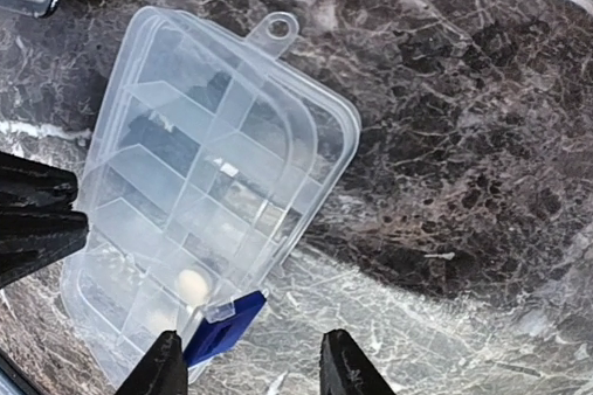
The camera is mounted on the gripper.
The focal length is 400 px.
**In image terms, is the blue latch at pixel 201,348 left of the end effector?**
yes

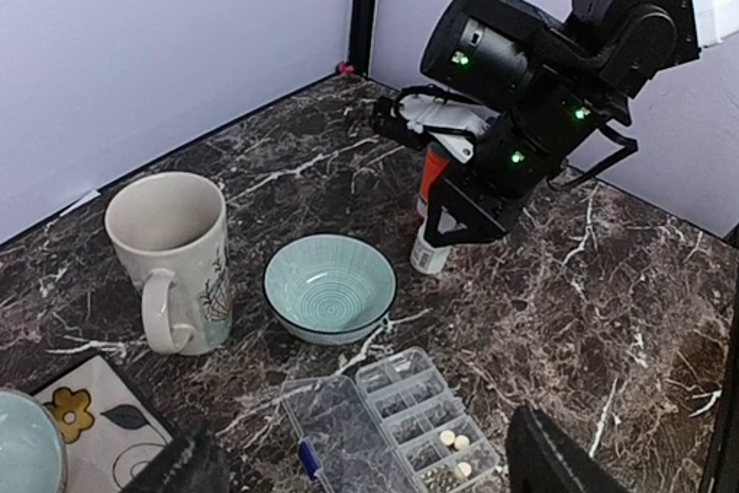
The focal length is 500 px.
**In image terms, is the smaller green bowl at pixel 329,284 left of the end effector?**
yes

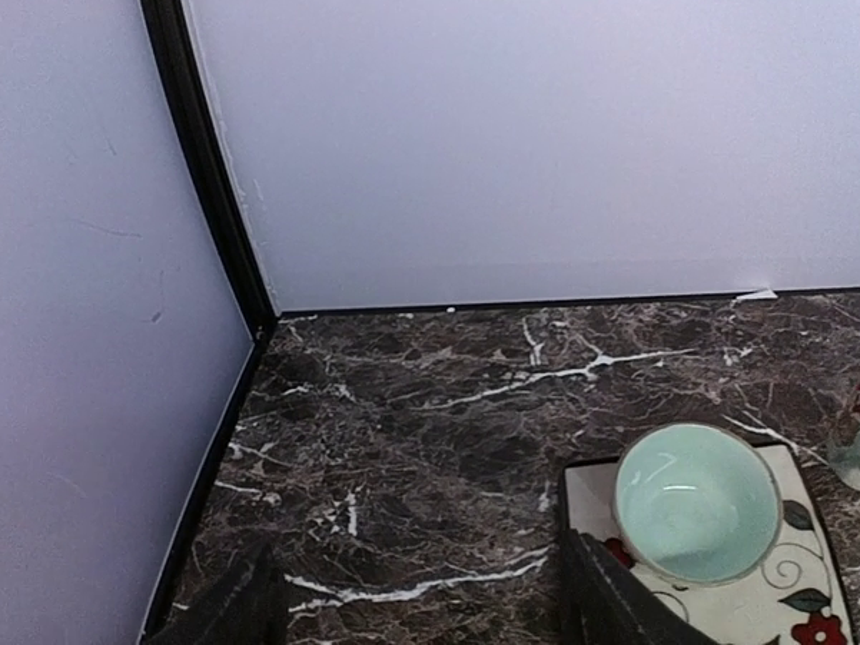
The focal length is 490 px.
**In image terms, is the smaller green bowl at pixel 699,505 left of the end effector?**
no

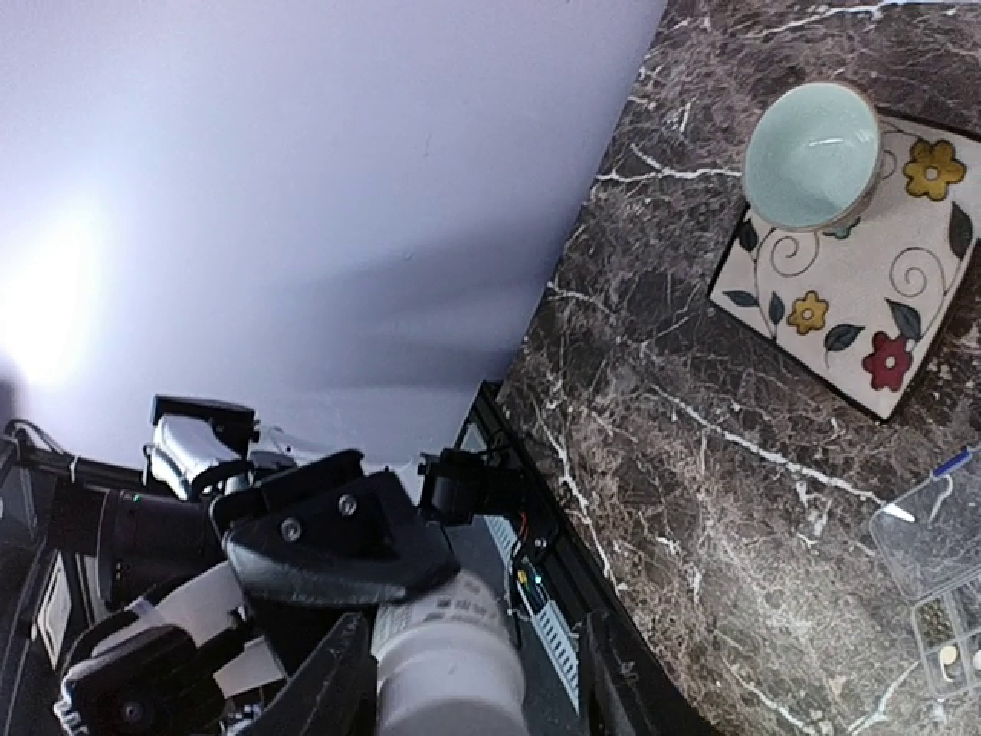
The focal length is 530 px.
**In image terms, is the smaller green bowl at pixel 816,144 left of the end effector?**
no

